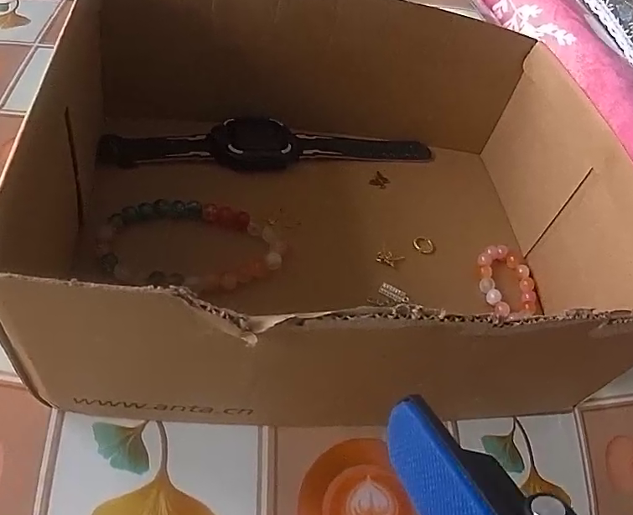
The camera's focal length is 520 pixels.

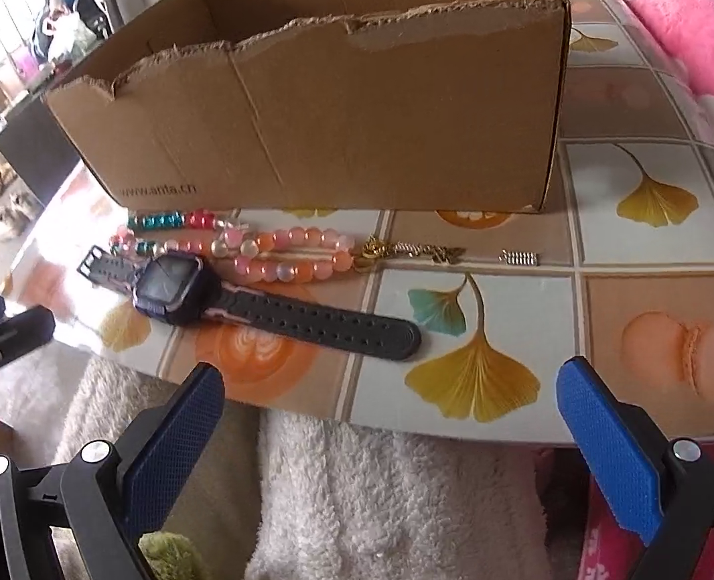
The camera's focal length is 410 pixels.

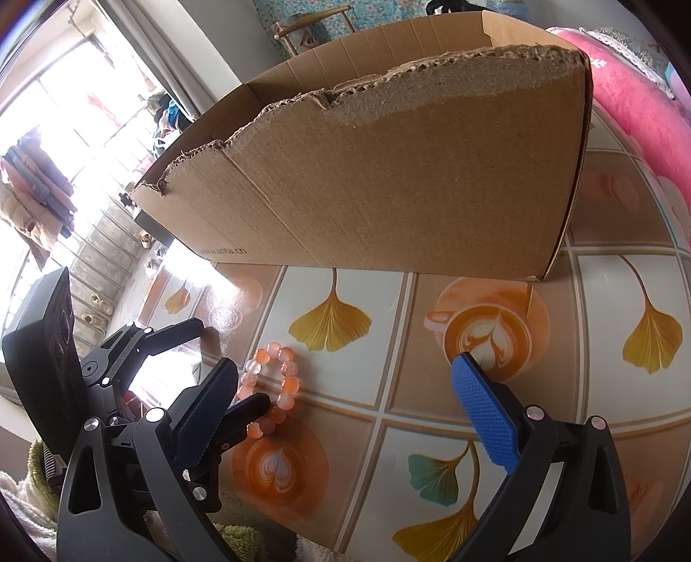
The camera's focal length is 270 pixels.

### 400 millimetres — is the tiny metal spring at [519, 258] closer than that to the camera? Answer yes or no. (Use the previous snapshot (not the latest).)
Yes.

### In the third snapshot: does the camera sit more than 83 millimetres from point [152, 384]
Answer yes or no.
Yes.

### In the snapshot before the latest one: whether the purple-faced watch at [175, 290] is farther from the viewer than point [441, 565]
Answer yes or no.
Yes.

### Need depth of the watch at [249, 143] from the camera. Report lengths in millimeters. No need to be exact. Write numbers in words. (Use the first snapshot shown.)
Three hundred nineteen millimetres.

